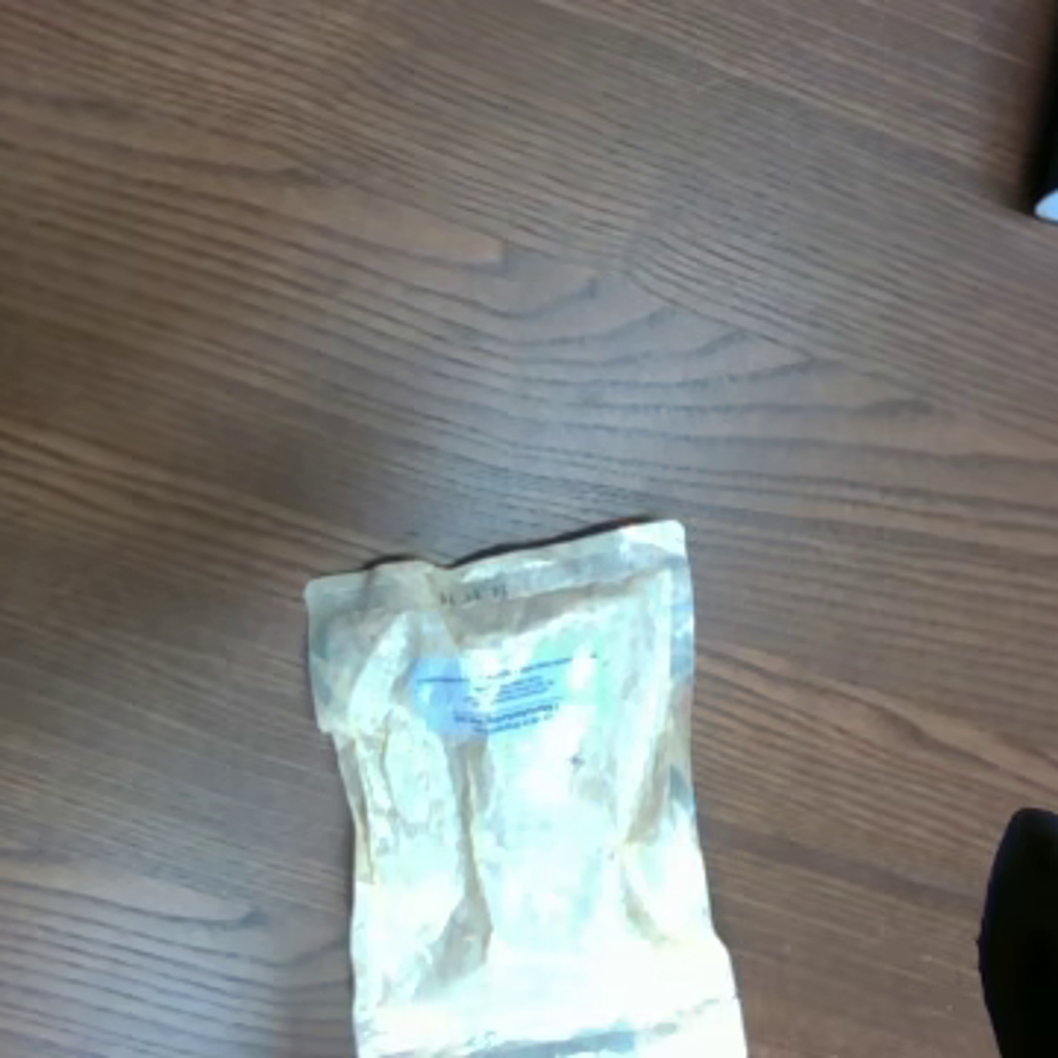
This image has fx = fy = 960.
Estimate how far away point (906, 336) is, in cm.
38.3
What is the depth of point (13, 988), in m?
0.389
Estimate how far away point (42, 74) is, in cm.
34.5
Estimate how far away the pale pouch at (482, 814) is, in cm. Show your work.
Real size ≈ 13.6 cm
Edges: (356, 829), (692, 790)
Size in pixels = √((692 − 356)² + (829 − 790)²) = 338 px
Depth = focal length × real size / size in pixels = 960 × 13.6 / 338 = 38.6 cm
